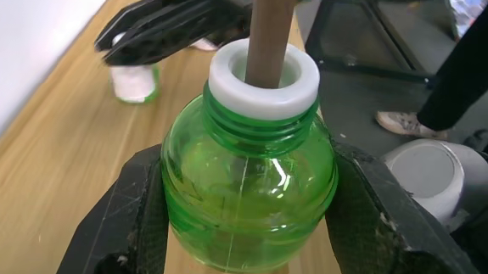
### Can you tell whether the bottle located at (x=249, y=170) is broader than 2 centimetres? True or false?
true

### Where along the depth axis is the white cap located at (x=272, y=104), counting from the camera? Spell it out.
six centimetres

